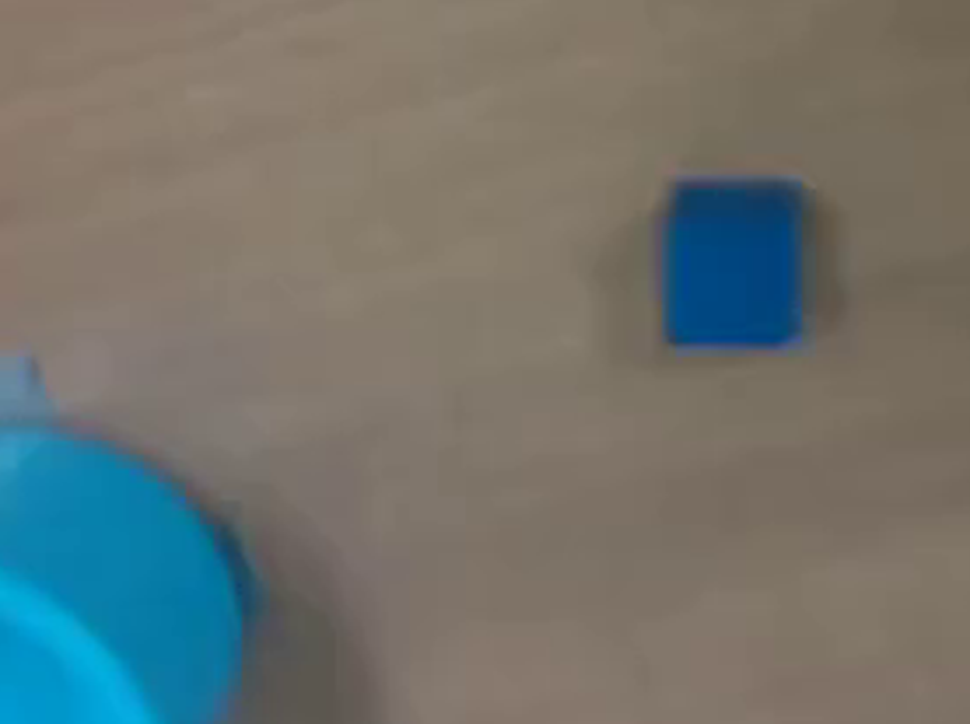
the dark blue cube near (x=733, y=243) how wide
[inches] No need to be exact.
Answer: Best guess: 1 in.
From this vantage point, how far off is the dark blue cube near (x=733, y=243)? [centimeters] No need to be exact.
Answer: About 39 cm.
